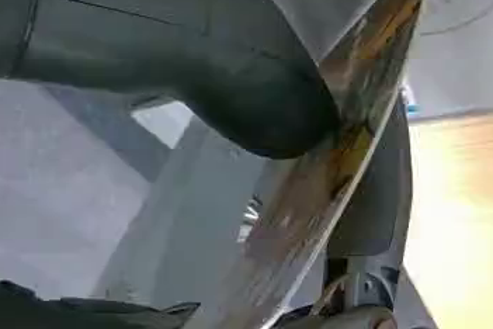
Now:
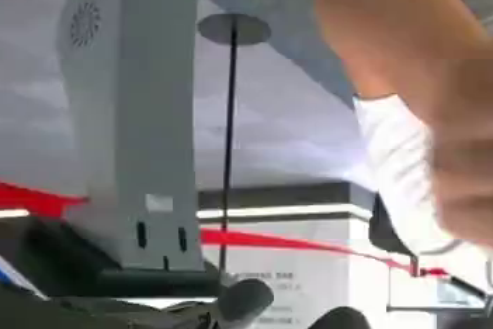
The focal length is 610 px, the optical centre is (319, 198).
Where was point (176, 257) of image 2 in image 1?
out of view
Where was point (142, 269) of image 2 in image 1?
out of view
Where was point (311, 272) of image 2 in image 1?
out of view
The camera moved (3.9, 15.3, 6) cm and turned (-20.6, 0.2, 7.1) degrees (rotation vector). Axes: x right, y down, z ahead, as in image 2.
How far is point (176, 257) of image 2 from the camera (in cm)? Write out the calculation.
Match in image 1: out of view, so can't triangulate
Depth by eye ≈ 112.7 cm
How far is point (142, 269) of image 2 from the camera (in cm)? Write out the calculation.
Match in image 1: out of view, so can't triangulate
Depth by eye ≈ 105.5 cm
